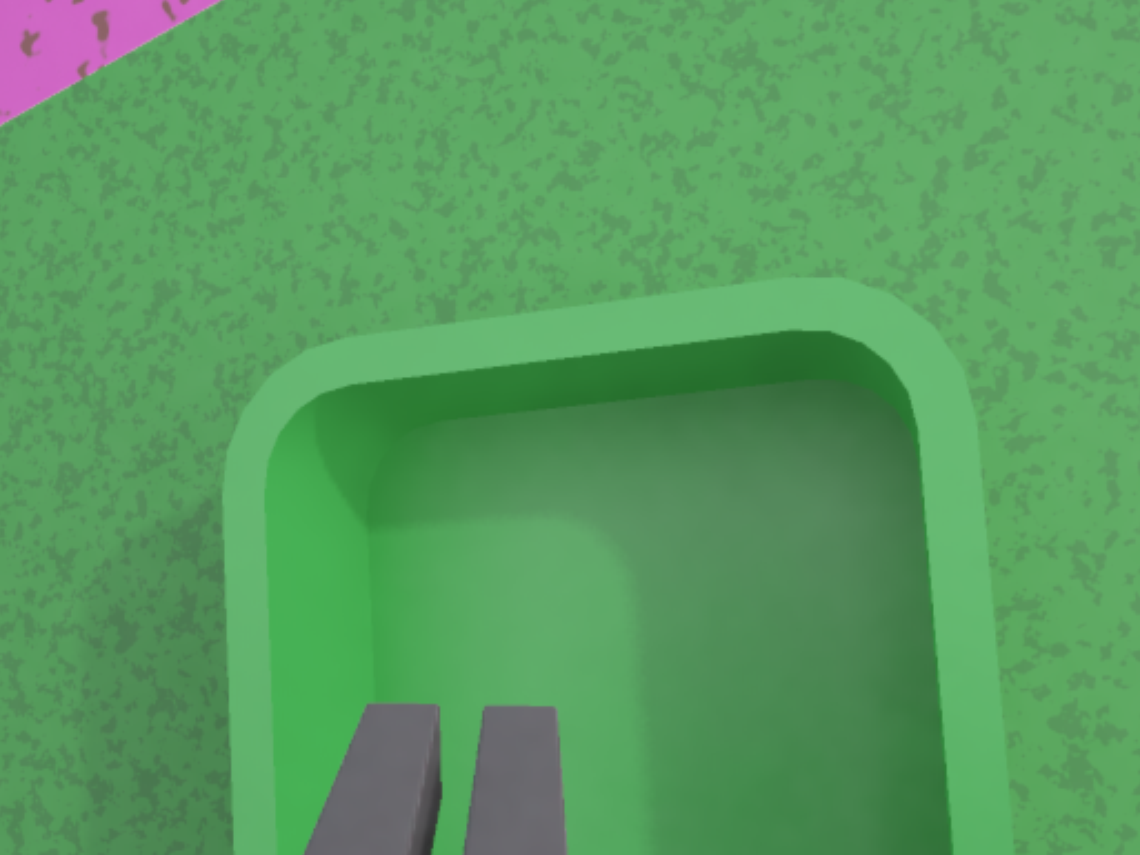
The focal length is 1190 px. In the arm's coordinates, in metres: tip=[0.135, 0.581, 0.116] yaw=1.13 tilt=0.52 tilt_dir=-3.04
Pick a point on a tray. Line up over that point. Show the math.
Tray: pixel (674, 647)
Where the gripper would land: (622, 704)
Gap right in the image ≈ 0.009 m
Gap up in the image ≈ 0.010 m
Image right, in the arm's axes = (cos(yaw), sin(yaw)) = (cos(1.13), sin(1.13)) = (0.427, 0.904)
Image up, in the arm's axes = (-sin(yaw), cos(yaw)) = (-0.904, 0.427)
Move = gap right × image right + gap up × image up = 0.009 × (0.427, 0.904) + 0.010 × (-0.904, 0.427) = (-0.005, 0.012) m
New position = tip + move = (0.135, 0.581) + (-0.005, 0.012) = (0.130, 0.593) m
Length of the move = √((-0.005)² + 0.012²) = 0.013 m
Lined up already (within 0.02 m)? 0.013 < 0.02, so yes
